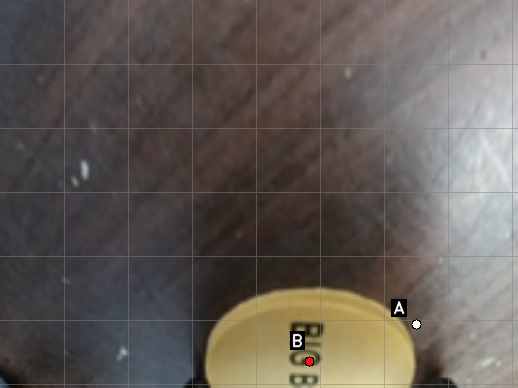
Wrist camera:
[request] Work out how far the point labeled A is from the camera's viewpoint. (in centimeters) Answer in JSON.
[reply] {"result_cm": 8.1}
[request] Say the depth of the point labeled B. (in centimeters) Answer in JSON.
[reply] {"result_cm": 8.2}
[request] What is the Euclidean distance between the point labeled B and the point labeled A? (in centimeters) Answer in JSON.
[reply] {"result_cm": 2.4}
